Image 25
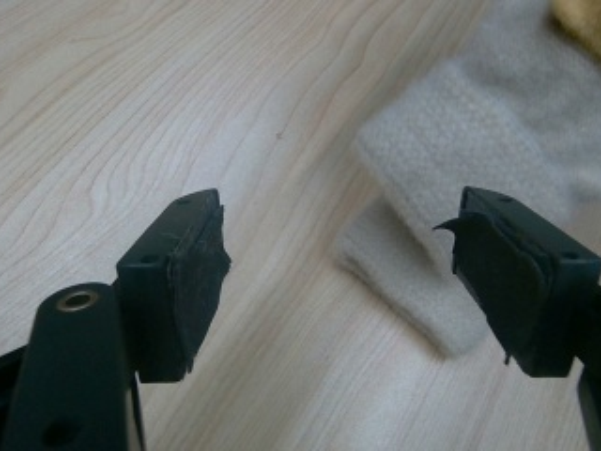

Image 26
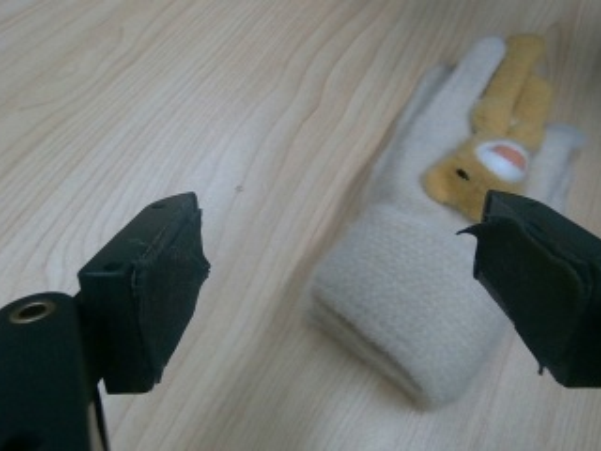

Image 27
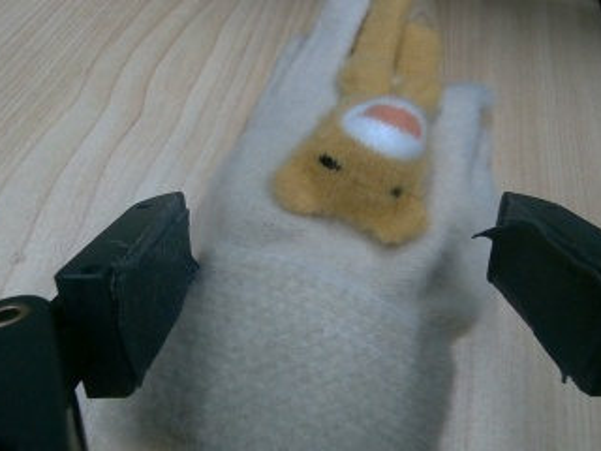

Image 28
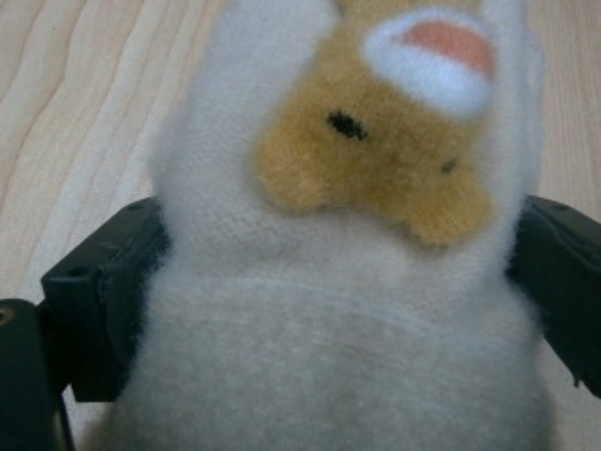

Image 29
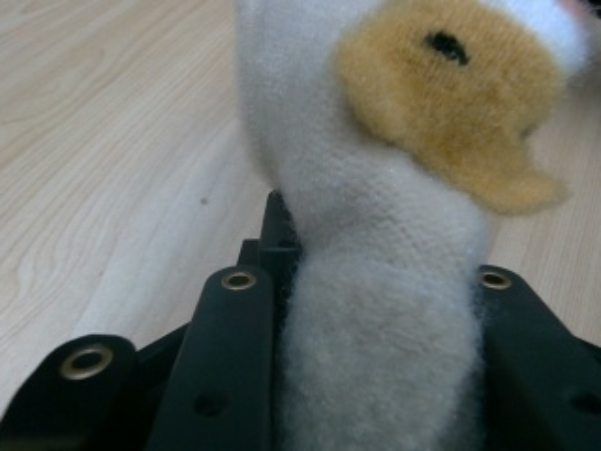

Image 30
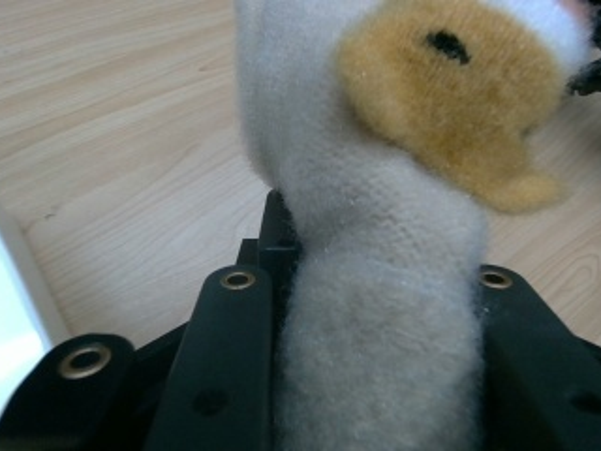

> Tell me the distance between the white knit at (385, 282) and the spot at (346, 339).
1.1 centimeters
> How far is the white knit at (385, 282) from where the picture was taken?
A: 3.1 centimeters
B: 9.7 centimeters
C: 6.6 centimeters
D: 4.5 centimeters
C
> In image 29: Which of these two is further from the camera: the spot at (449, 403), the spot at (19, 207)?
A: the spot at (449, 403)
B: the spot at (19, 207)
B
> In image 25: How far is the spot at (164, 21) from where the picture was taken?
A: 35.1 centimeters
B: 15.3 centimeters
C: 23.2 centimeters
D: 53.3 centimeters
C
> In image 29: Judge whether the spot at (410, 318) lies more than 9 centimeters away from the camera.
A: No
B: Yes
A
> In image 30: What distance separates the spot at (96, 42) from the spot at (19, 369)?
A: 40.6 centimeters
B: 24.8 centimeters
B
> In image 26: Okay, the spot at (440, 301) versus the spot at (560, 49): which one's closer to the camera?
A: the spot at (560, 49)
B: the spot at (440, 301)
B
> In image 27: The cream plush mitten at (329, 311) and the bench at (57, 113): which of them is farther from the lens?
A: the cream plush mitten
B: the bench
B
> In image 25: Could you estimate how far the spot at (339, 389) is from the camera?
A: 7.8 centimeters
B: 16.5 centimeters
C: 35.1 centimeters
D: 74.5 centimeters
B
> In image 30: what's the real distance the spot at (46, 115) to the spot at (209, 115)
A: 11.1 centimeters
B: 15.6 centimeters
A
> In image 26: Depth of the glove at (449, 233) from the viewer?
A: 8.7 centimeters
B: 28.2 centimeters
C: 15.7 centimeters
C
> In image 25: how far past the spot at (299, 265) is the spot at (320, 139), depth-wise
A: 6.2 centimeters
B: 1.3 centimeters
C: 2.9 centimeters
C
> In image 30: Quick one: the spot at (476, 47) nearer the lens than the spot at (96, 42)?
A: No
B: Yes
B
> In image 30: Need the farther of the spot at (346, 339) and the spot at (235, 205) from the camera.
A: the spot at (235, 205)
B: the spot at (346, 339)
A
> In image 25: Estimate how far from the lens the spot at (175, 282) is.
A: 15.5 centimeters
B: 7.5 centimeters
B
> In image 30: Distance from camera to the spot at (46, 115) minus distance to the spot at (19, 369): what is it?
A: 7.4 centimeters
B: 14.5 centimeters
A
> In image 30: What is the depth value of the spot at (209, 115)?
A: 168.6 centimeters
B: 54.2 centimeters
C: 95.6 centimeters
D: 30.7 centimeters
D
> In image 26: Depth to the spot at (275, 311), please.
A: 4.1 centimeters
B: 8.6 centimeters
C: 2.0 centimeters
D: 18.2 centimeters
D
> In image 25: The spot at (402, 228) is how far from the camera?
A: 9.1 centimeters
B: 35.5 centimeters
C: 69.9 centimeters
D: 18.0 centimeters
D
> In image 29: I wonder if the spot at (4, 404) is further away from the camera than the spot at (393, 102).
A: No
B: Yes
B
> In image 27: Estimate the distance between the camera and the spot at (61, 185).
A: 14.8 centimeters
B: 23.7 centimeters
A
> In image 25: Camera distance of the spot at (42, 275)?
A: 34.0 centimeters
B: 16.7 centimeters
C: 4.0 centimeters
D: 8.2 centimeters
B
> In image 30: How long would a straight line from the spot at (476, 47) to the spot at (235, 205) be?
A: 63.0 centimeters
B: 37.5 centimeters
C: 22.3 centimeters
C
